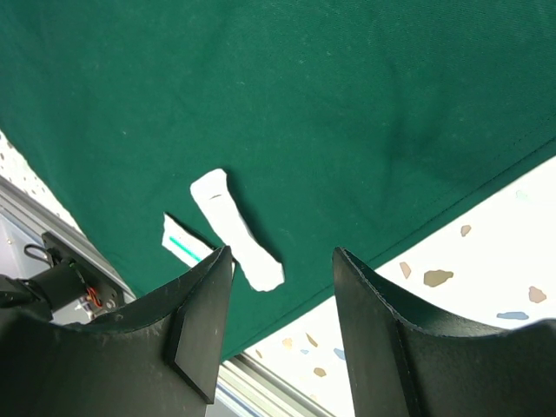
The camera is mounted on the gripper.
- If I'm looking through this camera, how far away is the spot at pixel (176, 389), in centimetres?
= 7.5
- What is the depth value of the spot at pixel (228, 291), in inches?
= 5.3
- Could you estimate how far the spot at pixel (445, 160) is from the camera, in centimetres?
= 18.4
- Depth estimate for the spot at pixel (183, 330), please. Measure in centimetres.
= 7.9
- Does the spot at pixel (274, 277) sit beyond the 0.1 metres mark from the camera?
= yes
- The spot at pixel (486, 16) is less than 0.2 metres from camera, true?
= yes
